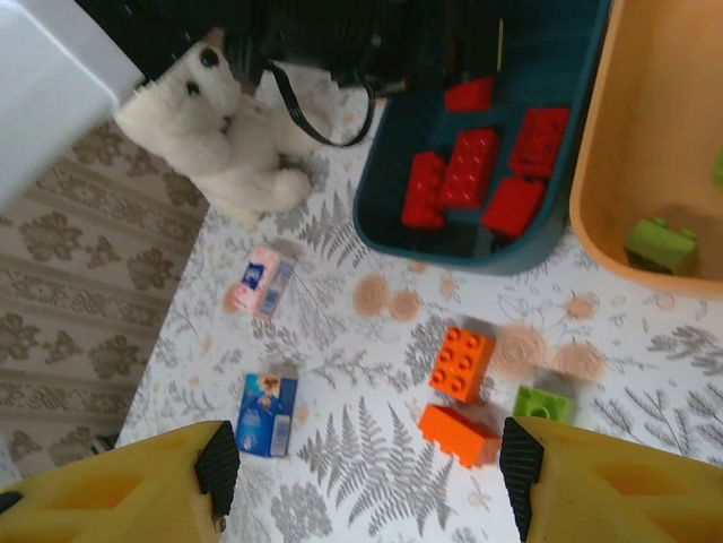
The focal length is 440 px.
Question: In the real world, how wide is the orange lego brick at (465, 353)?
Answer: Approx. 0.03 m

Question: Tell me how far it is between the orange tub at (653, 130) and the orange lego brick at (465, 353).
Answer: Approx. 0.20 m

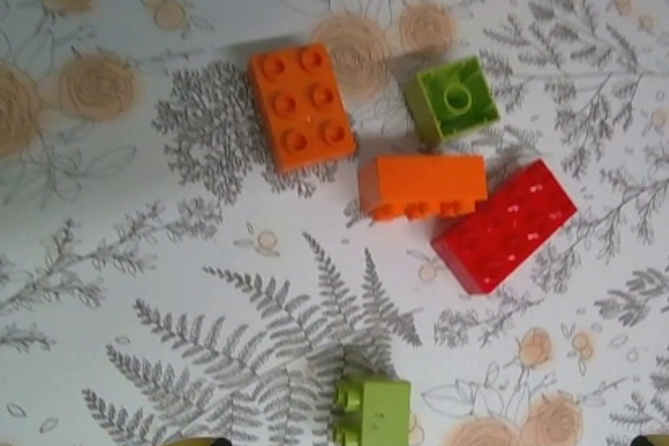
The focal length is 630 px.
Question: In the real world, how wide is the orange lego at (294, 80)?
Answer: Approx. 0.03 m

